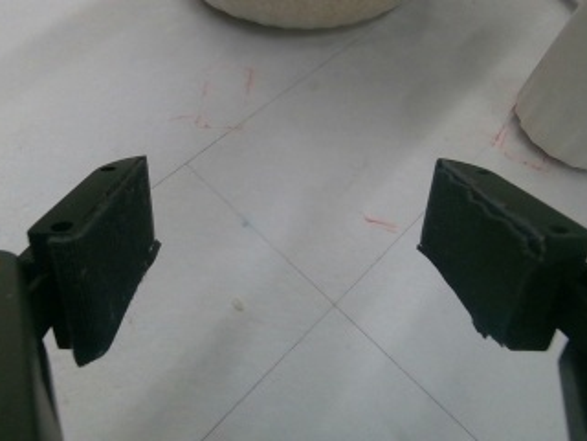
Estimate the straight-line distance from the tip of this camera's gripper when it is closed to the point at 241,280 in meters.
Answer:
0.060

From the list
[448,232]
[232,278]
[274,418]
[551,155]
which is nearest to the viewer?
[448,232]

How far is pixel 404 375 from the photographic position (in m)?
0.145

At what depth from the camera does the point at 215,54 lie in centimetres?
21.7

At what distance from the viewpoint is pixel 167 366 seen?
0.140 metres

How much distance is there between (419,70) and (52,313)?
20.8 centimetres

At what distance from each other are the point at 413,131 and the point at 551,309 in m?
0.134

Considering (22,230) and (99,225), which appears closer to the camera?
(99,225)

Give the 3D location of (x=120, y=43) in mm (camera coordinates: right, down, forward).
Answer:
(-99, -101, 218)

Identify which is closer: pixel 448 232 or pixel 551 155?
pixel 448 232

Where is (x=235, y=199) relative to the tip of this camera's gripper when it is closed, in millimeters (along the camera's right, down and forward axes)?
(-22, -5, 67)

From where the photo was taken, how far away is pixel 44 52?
212mm

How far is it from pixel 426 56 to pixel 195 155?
0.454 ft

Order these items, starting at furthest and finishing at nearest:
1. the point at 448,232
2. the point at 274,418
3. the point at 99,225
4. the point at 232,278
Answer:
1. the point at 232,278
2. the point at 274,418
3. the point at 448,232
4. the point at 99,225

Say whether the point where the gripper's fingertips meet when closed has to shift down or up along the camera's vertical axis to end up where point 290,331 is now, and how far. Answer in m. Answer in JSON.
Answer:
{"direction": "down", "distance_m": 0.046}

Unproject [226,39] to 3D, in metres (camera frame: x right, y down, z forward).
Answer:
(-0.038, -0.103, 0.224)

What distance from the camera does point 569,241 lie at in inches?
2.89

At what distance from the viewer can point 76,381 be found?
13.5 centimetres

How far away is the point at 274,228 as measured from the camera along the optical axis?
0.555ft

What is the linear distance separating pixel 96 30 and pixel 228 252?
0.538 ft

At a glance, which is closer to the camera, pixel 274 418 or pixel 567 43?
pixel 274 418

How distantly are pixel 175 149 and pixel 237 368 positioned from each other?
0.104 meters

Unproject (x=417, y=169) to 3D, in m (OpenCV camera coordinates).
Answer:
(0.056, -0.023, 0.188)

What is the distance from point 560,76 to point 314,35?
122 millimetres

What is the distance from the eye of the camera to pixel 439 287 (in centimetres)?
16.2

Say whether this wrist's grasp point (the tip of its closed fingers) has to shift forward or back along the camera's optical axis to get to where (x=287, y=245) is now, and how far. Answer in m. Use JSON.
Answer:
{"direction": "forward", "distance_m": 0.058}

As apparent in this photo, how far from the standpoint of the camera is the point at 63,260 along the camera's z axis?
2.78 inches
